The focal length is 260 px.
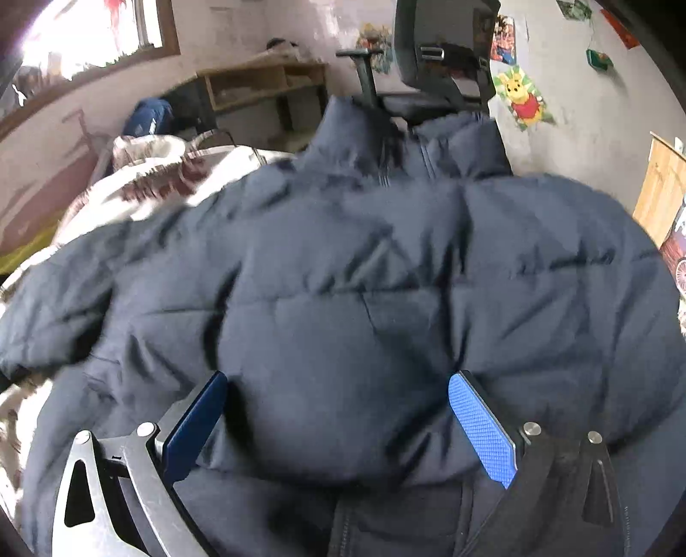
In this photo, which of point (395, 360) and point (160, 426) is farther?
point (395, 360)

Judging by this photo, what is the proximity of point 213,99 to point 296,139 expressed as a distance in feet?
2.43

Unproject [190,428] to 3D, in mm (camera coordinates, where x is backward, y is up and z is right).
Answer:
(-73, -45, -51)

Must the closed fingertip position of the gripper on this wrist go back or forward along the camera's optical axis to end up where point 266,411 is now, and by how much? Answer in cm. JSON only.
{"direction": "back", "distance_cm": 2.8}

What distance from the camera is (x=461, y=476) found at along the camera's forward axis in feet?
0.27

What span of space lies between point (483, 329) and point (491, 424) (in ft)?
0.17

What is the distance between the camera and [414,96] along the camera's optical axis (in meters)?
0.64

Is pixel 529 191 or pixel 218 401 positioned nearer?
pixel 218 401

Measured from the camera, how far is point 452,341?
0.369 feet

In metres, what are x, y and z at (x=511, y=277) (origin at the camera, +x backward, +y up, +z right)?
(-0.118, 0.011, 0.093)

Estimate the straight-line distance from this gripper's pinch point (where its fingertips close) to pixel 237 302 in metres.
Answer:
0.07

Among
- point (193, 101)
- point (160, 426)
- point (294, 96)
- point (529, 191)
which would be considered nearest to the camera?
point (160, 426)

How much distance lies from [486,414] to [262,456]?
0.09 metres

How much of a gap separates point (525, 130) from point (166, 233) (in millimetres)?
1894

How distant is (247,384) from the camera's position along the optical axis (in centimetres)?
11.0

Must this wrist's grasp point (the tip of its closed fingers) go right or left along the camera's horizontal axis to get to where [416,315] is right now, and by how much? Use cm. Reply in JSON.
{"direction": "right", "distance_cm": 3.5}

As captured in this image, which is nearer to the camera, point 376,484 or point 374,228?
point 376,484

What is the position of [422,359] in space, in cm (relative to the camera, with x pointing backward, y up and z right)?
(-10.9, -2.7, 3.7)

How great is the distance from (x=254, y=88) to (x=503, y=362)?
1167 millimetres

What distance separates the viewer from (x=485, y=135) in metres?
0.22

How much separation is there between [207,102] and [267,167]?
0.61 m

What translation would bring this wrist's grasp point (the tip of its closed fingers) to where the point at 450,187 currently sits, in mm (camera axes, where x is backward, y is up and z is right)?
(-22, 110, 73)

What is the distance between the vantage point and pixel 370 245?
5.26 inches

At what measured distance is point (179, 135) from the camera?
1.944 ft

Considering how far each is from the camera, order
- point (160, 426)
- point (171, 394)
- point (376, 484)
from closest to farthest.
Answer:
1. point (160, 426)
2. point (376, 484)
3. point (171, 394)

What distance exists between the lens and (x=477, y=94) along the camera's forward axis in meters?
0.59

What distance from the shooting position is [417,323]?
11.5 cm
